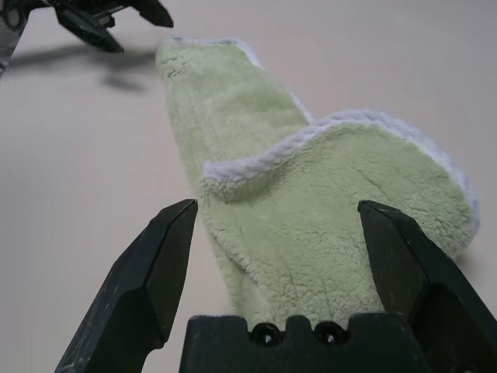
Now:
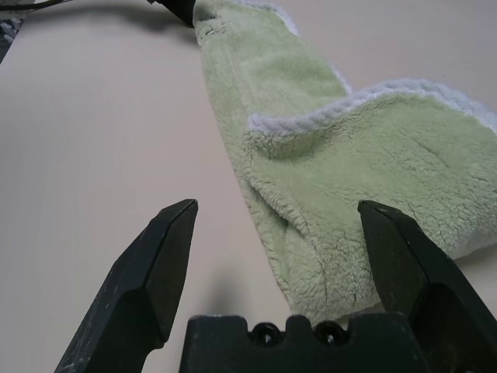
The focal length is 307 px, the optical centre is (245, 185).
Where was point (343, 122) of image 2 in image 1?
[296, 158]
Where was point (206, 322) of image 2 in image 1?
on the gripper
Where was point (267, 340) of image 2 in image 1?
on the gripper
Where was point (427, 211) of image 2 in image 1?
hidden
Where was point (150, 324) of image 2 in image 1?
on the gripper
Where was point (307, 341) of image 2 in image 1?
on the gripper
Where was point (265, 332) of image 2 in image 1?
on the gripper
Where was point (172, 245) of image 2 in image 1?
on the gripper
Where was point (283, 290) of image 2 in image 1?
hidden
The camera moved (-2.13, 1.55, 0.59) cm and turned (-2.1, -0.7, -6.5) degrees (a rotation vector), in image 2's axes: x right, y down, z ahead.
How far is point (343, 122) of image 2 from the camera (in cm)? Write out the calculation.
Match in image 1: (296, 158)
Lens distortion: small
Without the rotation = (296, 158) rotated by (2.1, 0.7, 6.5) degrees = (303, 153)
Disparity in x = 303 − 343 = -40 px
Pixels from centre = 303 − 245 = 58 px
Depth = (focal length × move right − pixels from centre × move ahead) ÷ disparity = (307 × (-2.13) − 58 × 0.59) ÷ (-40) = (-653.91 − 34.22) ÷ (-40) = -688.13 ÷ (-40) = 17.2 cm
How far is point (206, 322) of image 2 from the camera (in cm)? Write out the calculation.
Match in image 1: it moves with the camera, so can't triangulate
Depth ≈ 6.6 cm
